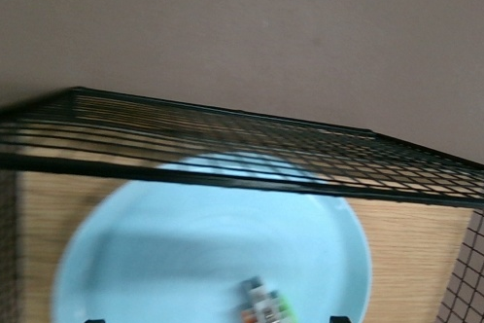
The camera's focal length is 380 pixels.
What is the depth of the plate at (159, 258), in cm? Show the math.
Physical span ~ 19.2 cm
Opposite edges: (54, 291), (364, 312)
Span in the image = sqrt((364 - 54)**2 + (312 - 291)**2) = 311 px
Depth = focal length * physical span / span in the image = 380 * 19.2 / 311 = 23.5 cm
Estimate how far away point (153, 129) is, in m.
0.232
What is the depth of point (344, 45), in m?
0.375
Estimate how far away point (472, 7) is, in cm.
39.2
